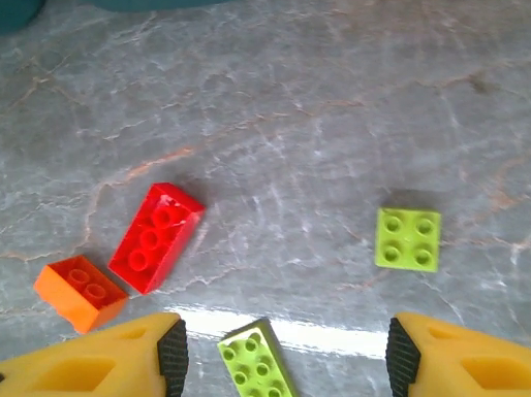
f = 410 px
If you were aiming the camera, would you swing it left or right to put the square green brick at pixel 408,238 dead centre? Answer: right
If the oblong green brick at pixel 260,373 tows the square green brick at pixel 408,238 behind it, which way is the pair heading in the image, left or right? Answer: left
